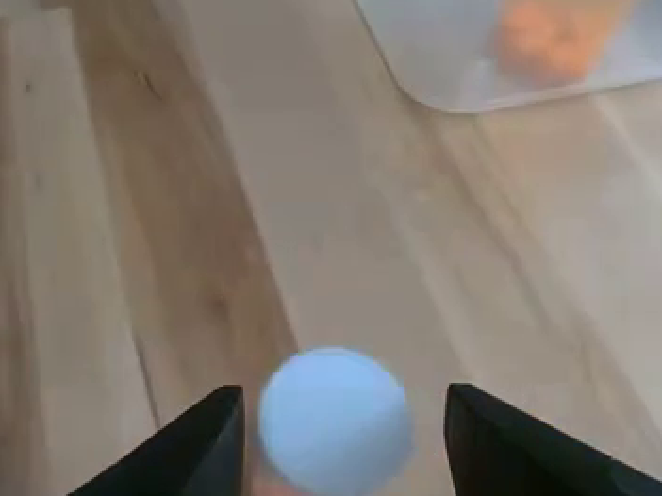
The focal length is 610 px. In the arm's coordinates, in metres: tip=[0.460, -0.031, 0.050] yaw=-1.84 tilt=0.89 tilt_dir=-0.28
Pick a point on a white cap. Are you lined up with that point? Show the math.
White cap: at (334, 423)
Going straight down, the gripper lands at: (358, 406)
Gap right in the image ≈ -0.006 m
Gap up in the image ≈ -0.006 m
Image right, in the arm's axes = (cos(yaw), sin(yaw)) = (cos(-1.84), sin(-1.84)) = (-0.266, -0.964)
Image up, in the arm's axes = (-sin(yaw), cos(yaw)) = (0.964, -0.266)
Move = gap right × image right + gap up × image up = -0.006 × (-0.266, -0.964) + (-0.006) × (0.964, -0.266) = (-0.004, 0.007) m
Target = tip + move = (0.460, -0.031) + (-0.004, 0.007) = (0.456, -0.024) m
Distance to move = √((-0.004)² + 0.007²) = 0.008 m
Lined up (within 0.02 m)? 0.008 < 0.02, so yes
